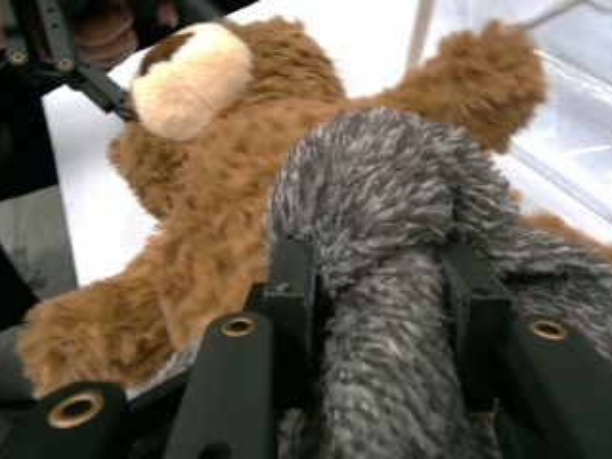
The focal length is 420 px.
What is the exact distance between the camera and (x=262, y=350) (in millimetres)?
63

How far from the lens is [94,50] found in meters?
0.291

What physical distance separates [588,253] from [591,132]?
0.226 metres

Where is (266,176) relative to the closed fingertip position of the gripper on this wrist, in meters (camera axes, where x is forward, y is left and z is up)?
(0.049, 0.029, 0.027)

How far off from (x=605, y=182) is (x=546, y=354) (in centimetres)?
22.9

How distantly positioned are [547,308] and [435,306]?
1.10 inches

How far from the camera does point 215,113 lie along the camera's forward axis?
200 millimetres

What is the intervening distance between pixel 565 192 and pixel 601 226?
0.098ft

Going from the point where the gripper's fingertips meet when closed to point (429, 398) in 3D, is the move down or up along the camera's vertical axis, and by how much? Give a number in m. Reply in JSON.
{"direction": "down", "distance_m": 0.019}

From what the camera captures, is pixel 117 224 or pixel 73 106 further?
pixel 73 106

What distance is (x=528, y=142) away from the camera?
10.60 inches

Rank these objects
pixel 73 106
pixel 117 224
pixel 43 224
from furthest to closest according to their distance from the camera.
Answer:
pixel 43 224 > pixel 73 106 > pixel 117 224

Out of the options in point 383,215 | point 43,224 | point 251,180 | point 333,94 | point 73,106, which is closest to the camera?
point 383,215

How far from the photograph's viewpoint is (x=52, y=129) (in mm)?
431

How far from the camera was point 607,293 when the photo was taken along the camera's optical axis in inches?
3.20

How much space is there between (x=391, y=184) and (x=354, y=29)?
0.401 meters

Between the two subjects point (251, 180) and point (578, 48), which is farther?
point (578, 48)

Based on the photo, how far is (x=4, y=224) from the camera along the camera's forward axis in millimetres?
1539

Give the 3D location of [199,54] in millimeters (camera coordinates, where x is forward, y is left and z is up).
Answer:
(195, 49, 82)

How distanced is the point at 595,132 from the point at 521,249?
232 millimetres

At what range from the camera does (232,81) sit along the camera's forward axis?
20.0 centimetres

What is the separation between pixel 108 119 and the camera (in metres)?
0.416

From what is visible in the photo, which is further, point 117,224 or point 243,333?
point 117,224

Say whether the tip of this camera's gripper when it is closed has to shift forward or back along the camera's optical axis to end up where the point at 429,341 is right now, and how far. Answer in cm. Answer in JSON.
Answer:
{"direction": "back", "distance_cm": 4.4}

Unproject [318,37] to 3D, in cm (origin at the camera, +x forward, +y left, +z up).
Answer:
(43.9, -1.4, 20.4)

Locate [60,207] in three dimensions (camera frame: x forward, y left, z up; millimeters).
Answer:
(1534, 882, 79)

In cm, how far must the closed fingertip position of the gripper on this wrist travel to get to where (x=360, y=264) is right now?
3.2
